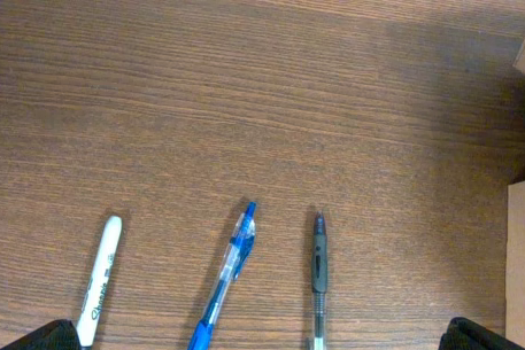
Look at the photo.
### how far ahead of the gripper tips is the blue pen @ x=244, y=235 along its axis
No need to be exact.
6 inches

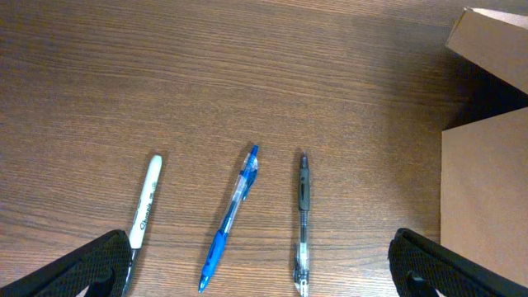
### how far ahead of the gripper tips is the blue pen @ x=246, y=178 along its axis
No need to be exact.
6 inches

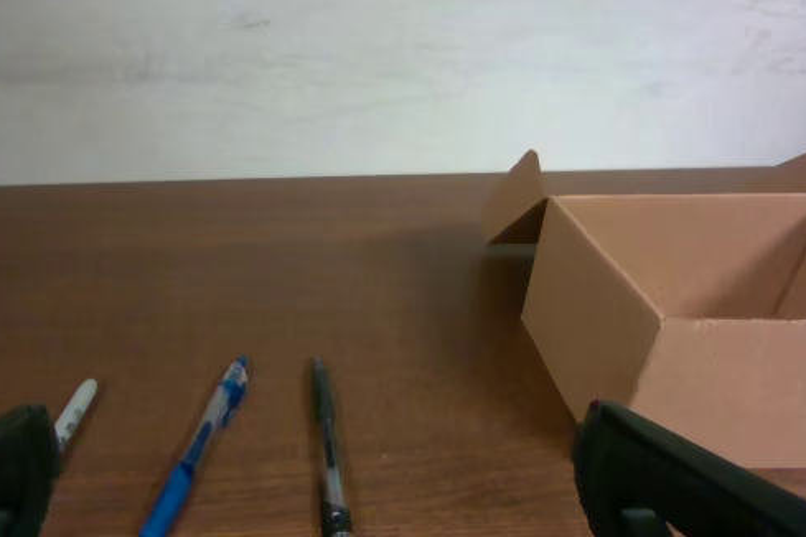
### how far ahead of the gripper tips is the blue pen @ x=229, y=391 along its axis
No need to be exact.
7 inches

